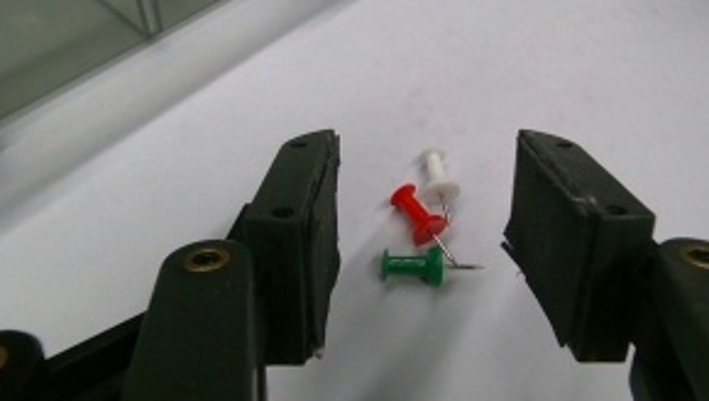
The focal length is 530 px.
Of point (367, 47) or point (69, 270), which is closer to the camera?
point (69, 270)

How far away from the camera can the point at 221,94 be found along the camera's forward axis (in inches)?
5.62

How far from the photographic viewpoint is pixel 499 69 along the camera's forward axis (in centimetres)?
16.1

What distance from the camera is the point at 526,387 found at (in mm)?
112

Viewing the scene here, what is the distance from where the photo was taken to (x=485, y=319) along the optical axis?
0.389 feet

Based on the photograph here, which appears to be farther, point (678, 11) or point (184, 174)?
point (678, 11)

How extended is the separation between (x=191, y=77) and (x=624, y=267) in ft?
0.383

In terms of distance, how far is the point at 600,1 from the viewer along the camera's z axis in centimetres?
18.6

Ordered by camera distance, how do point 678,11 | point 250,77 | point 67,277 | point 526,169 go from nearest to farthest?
point 526,169 → point 67,277 → point 250,77 → point 678,11

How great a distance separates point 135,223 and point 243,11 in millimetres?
75

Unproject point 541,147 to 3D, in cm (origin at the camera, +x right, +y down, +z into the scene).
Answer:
(3.3, -0.9, 9.1)

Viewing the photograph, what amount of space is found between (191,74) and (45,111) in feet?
0.117

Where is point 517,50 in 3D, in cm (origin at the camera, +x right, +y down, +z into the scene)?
(5.3, -4.9, 16.6)

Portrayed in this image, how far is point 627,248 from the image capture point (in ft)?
0.235

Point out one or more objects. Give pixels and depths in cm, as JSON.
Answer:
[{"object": "white pin", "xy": [438, 172], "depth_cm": 13.4}, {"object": "green pin", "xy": [414, 265], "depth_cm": 11.9}, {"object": "red pin", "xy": [416, 211], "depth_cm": 12.7}]

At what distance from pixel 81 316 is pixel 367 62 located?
0.319 feet

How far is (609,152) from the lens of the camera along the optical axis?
0.486ft

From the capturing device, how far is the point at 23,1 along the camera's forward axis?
111 millimetres
